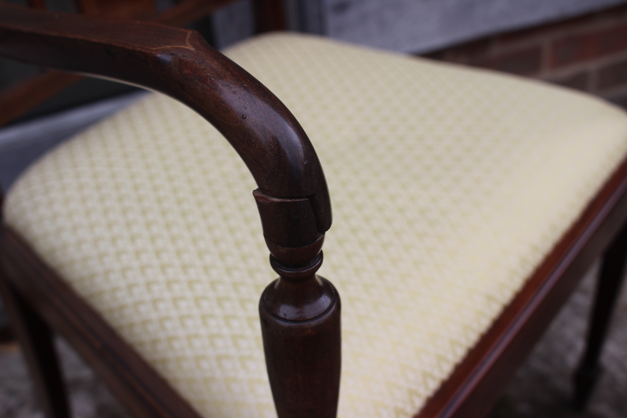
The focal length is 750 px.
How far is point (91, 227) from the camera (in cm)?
85.8
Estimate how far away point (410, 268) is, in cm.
81.7
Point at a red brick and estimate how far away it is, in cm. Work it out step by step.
Pixel: (514, 61)
Edges: (470, 64), (541, 59)
Apparent size = √((541 - 470)² + (64 - 59)²) = 71 px
Real size ≈ 15.0 cm
Distance = focal length · real size / apparent size = 750 · 15.0 / 71 = 158.5 cm
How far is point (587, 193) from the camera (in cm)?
90.0
